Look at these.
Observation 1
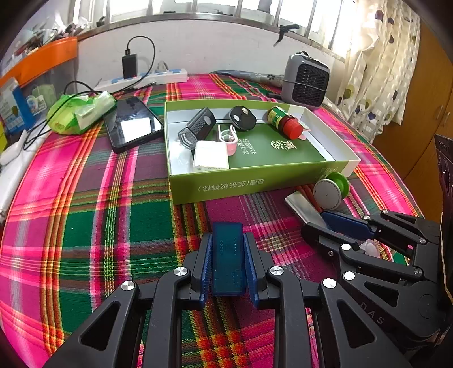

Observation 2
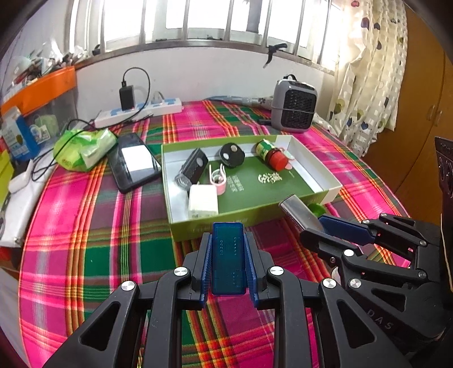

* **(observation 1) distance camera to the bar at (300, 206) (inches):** 6.0
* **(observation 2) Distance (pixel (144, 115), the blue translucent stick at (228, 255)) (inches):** 17.0
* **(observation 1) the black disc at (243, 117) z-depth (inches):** 8.9
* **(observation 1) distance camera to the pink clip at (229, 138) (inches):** 7.4
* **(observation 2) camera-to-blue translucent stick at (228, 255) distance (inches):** 4.2
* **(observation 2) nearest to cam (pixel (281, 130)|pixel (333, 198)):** pixel (333, 198)
